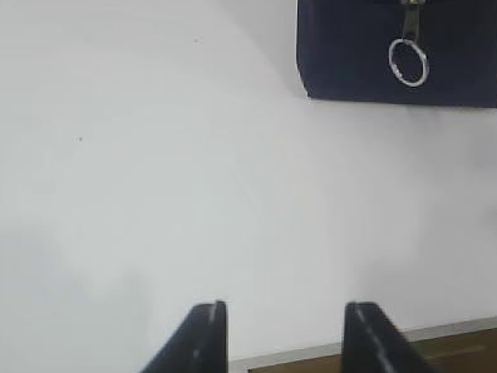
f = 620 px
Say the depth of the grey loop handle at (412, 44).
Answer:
Around 38.1 centimetres.
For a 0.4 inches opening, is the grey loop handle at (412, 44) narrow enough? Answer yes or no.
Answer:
No.
